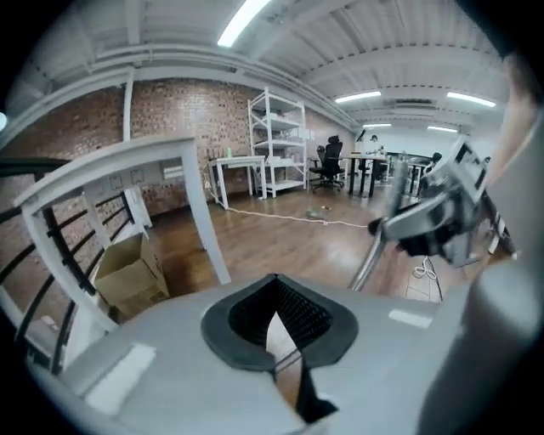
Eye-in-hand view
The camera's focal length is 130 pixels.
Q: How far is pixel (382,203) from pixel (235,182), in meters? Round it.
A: About 2.61 meters, straight-line.
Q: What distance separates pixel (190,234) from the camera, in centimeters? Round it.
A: 118 centimeters.
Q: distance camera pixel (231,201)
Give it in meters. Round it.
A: I'd estimate 2.10 meters.
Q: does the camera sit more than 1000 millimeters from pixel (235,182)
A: Yes.
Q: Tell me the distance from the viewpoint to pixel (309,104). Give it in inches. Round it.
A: About 113 inches from the camera.
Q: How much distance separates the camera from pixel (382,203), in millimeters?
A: 1767 millimeters or so.
